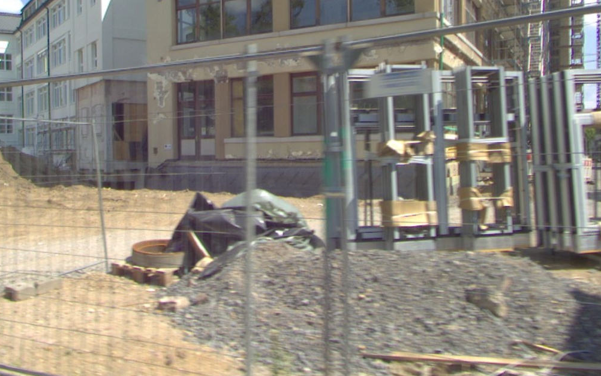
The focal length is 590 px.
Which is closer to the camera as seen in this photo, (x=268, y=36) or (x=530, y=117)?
(x=530, y=117)

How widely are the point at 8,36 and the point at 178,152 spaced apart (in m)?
59.3

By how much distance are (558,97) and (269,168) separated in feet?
57.1

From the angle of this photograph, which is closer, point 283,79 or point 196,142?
point 283,79

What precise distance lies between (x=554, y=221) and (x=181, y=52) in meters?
21.0

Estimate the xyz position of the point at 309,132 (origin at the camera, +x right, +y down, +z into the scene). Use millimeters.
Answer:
(349, -2454, 27355)

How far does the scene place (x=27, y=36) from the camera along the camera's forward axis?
70282 millimetres

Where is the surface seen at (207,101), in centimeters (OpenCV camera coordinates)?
(-428, -381, 2644)

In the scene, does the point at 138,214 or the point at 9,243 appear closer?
the point at 9,243

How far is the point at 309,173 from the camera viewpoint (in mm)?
24354

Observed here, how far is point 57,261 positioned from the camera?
842 cm

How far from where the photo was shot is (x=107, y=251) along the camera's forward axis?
9.41 m

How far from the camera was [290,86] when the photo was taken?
24699mm

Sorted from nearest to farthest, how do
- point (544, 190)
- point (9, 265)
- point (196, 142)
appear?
1. point (9, 265)
2. point (544, 190)
3. point (196, 142)

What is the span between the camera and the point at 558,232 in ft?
28.0

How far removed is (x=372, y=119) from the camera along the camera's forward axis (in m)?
7.65

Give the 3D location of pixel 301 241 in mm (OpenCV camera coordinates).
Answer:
(-4, 581, 6788)

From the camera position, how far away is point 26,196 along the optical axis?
60.5 feet

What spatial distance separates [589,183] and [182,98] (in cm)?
2388

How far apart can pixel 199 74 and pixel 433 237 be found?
20330 millimetres

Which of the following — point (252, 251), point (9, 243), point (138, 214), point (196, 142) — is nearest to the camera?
point (252, 251)

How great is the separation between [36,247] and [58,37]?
54349 mm

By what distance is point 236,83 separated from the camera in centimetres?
2586
